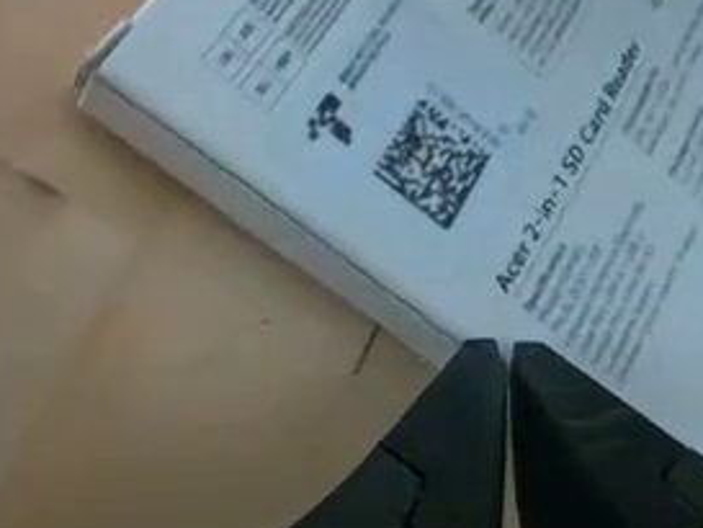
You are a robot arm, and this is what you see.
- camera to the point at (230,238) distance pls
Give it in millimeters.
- 112 mm
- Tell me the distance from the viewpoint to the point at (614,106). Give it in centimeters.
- 12.1 cm
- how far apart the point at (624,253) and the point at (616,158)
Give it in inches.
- 0.6 in
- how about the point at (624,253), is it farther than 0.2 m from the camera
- No
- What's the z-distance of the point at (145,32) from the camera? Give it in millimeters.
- 96 mm
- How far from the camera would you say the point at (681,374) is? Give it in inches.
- 4.8 in
